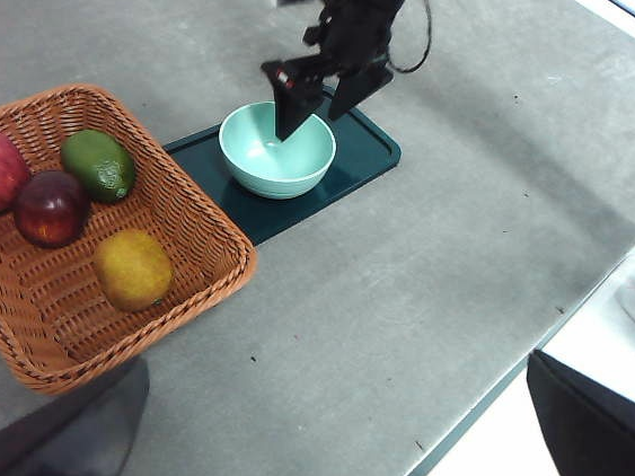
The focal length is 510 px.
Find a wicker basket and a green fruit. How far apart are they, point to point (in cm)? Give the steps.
Wicker basket: pixel (50, 319), depth ≈ 43.0 cm
Green fruit: pixel (91, 156), depth ≈ 47.2 cm
Offset across the image ≈ 14.5 cm
Depth offset = 47.2 - 43.0 = 4.2 cm
Distance = sqrt(offset across the image^2 + depth offset^2) = sqrt(14.5^2 + 4.2^2) = 15.1 cm
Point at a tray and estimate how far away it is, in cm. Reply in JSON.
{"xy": [368, 152], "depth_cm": 62.5}
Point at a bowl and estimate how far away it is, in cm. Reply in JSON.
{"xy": [262, 158], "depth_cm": 58.4}
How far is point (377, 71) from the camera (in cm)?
51.6
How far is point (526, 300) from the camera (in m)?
0.535
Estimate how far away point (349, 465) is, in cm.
40.9
